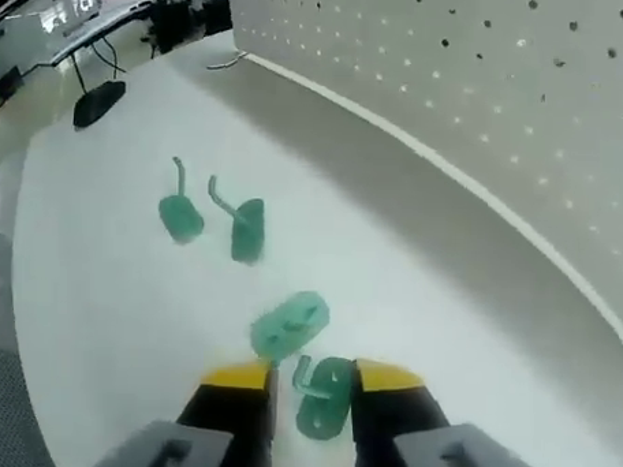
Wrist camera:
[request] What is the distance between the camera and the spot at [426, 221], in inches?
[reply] 7.5 inches.
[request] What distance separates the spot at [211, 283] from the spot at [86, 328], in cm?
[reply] 10.1 centimeters.
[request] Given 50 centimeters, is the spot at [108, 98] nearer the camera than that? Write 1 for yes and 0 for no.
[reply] 1
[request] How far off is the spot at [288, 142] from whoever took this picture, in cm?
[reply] 23.9 centimeters.
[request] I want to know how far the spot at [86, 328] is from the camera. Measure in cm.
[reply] 14.6 centimeters.
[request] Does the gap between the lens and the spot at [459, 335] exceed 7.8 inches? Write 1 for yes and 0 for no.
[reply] 0
